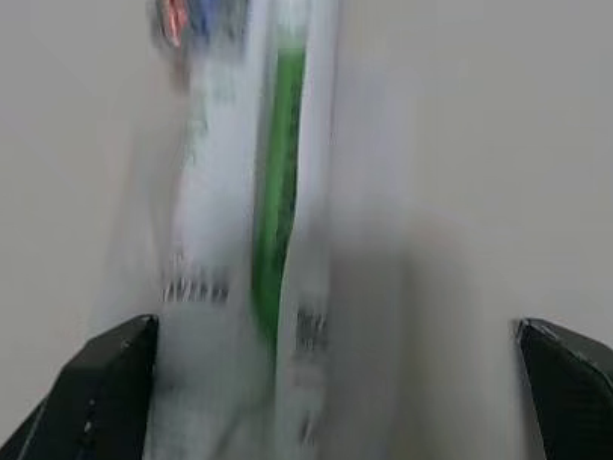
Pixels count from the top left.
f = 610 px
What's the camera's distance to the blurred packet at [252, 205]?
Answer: 100 millimeters
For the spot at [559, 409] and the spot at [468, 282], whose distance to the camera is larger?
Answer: the spot at [468, 282]
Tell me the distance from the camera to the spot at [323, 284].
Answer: 97 millimeters
